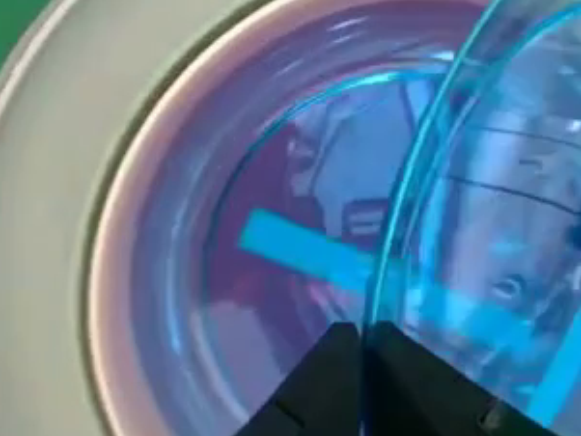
Quick one: depth of pixel (43, 375)? I need it in cm.
17.8 cm.

So how far away from us is pixel (257, 53) in this picture? I need it in cm.
16.8 cm.

Could you estimate how far pixel (458, 31) is from the camera? I need it in cm.
17.2 cm.

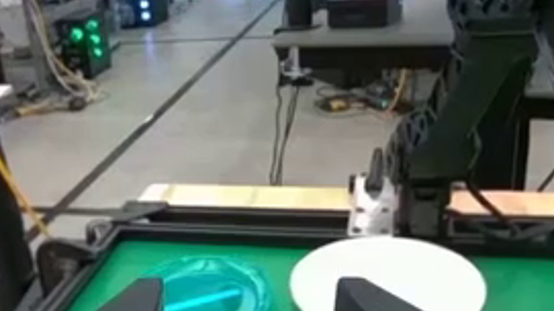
Quick one: depth of pixel (150, 183)? I need it in cm.
322.1 cm.

So how far away from us is pixel (35, 148) in this picture? I need it in cm.
380.3 cm.

Could you estimate how far pixel (236, 203) is from the camera? I need it in cm.
90.2 cm.

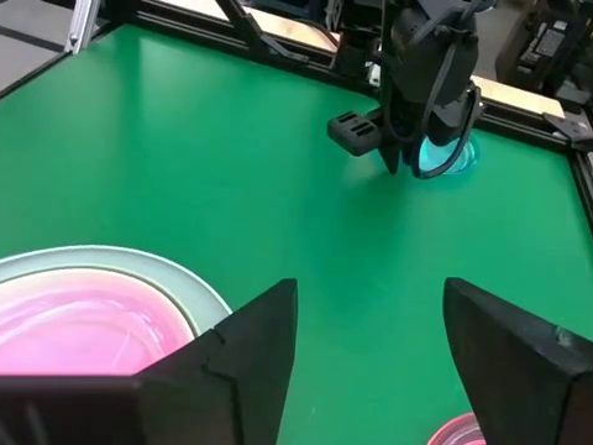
Quick one: depth of pixel (58, 129)? I need it in cm.
45.3 cm.

So how far away from us is pixel (299, 182) in this picture? I need it in cm.
45.3 cm.

Could you estimate how far pixel (388, 326) is from the camera? I need it in cm.
35.2 cm.

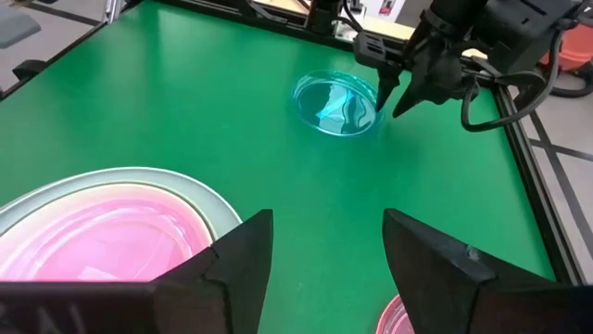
Quick one: depth of pixel (272, 158)? I need it in cm.
39.1 cm.

So how far away from us is pixel (22, 237) in this picture? I need it in cm.
25.3 cm.

Could you estimate how far pixel (506, 87) is from the camera? I need it in cm.
55.9 cm.

